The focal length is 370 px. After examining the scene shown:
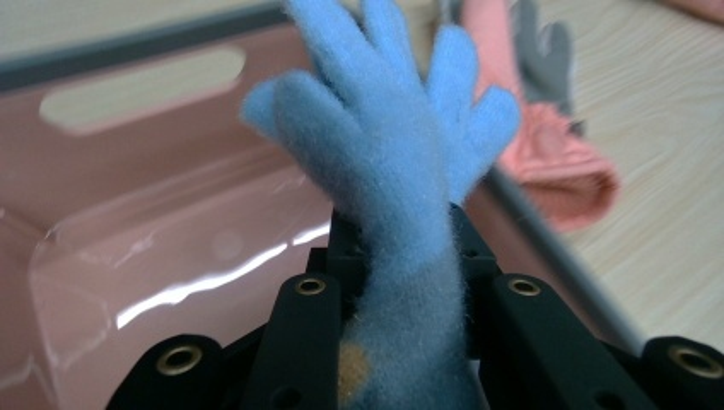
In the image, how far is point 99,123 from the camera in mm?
157

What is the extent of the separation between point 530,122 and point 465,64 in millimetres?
84

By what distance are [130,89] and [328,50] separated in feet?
0.61

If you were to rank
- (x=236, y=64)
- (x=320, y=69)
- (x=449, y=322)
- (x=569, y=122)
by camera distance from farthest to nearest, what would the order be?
(x=236, y=64) > (x=569, y=122) > (x=320, y=69) > (x=449, y=322)

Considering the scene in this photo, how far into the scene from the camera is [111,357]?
168mm

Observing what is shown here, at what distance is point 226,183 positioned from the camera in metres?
0.21

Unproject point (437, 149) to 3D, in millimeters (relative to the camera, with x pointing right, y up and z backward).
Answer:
(23, 17, -112)

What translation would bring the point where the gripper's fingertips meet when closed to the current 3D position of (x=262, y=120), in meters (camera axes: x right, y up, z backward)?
(-0.040, 0.034, 0.000)

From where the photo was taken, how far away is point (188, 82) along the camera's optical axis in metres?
0.25

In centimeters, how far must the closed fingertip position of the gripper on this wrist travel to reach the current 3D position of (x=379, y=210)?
2.5

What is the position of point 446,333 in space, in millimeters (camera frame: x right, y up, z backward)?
(17, -26, -76)

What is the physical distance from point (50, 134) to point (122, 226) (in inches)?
2.37

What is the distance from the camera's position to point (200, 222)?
20.1 cm

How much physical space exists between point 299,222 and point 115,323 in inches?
3.95

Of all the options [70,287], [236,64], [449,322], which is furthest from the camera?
[236,64]

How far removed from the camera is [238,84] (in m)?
0.18

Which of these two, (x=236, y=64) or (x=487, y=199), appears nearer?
(x=487, y=199)

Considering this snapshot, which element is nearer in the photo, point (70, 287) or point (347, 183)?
point (347, 183)

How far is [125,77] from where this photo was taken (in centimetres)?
24.4

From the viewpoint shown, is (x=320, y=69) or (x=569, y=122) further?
(x=569, y=122)

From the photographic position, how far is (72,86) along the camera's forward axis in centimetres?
13.7

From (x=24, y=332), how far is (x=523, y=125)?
268 mm

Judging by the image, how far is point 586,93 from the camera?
304 millimetres

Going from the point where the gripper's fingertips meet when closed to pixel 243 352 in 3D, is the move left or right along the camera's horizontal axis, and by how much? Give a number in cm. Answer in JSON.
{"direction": "left", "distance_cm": 3.1}

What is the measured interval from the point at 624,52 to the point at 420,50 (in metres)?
0.20

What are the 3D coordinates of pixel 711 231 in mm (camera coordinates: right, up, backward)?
(242, -18, -256)

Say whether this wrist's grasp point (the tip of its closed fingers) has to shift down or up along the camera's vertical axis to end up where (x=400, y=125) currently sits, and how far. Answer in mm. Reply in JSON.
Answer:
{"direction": "up", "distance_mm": 30}
